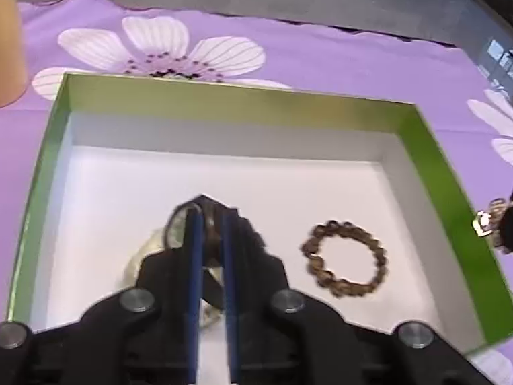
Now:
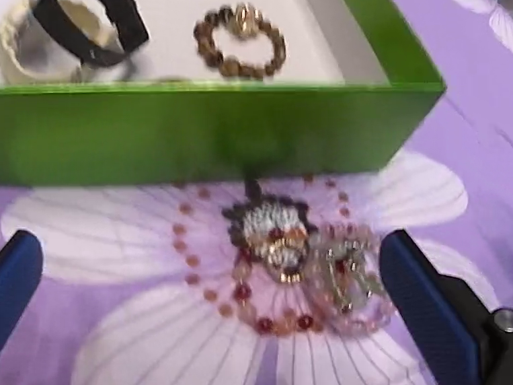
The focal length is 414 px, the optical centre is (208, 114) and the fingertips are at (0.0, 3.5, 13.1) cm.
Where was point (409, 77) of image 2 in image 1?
[494, 315]
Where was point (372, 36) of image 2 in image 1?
[463, 260]
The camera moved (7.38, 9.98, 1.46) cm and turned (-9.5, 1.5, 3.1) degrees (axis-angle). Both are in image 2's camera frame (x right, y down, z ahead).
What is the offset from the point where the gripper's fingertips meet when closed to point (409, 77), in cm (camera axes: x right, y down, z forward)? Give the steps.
Same point in image 1: (494, 315)
Lens distortion: too large to triangulate
Depth by eye ≈ 20.0 cm
Right of the camera ≈ 10.6 cm
Down from the camera ≈ -1.9 cm
Offset = (right, down, depth) − fingertips = (10.6, -1.9, 20.0) − (0.0, 3.5, 13.1) = (10.6, -5.4, 6.9) cm
Would the fingertips close on that exact spot? no
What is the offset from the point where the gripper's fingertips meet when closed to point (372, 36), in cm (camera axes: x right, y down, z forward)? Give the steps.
Same point in image 1: (463, 260)
Lens distortion: too large to triangulate
Depth by eye ≈ 23.4 cm
Right of the camera ≈ 10.0 cm
Down from the camera ≈ -4.8 cm
Offset = (right, down, depth) − fingertips = (10.0, -4.8, 23.4) − (0.0, 3.5, 13.1) = (10.0, -8.3, 10.3) cm
Would the fingertips close on that exact spot? no
